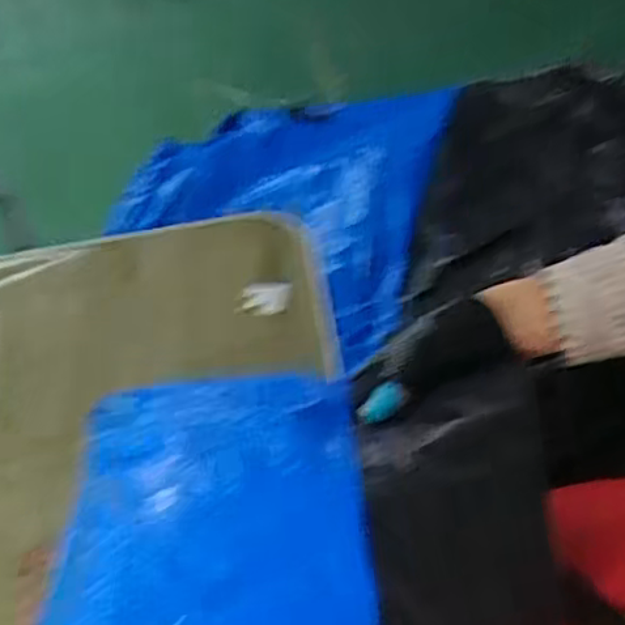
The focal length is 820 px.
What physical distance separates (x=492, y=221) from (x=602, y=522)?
744 mm

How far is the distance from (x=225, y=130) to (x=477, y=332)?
1.12 metres

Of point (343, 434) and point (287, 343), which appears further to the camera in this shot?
point (287, 343)

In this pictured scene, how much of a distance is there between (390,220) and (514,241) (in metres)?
0.21

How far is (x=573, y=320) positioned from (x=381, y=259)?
2.382ft

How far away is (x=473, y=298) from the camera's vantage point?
556 millimetres

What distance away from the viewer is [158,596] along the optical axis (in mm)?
403

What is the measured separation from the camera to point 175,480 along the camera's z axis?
46.3cm

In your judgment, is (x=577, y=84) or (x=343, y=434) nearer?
(x=343, y=434)

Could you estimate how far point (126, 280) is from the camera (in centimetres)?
70.1

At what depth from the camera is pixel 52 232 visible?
1.86m

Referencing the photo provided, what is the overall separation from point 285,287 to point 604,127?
813 millimetres

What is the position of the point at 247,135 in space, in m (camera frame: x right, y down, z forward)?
(-0.119, -0.326, 1.537)

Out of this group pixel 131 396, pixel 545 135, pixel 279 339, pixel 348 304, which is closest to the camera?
pixel 131 396

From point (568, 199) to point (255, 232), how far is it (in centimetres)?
64.9

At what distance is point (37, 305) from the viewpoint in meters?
0.70

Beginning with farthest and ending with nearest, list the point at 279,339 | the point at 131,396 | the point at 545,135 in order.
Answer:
the point at 545,135, the point at 279,339, the point at 131,396

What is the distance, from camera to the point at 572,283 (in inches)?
21.01

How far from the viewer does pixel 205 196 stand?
1.50 meters

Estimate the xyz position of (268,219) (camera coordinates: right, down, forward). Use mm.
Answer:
(-38, -82, 728)

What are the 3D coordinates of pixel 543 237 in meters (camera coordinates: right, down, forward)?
(0.328, -0.106, 1.171)

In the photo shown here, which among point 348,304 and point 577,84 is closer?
point 348,304

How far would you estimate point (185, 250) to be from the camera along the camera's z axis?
28.14 inches
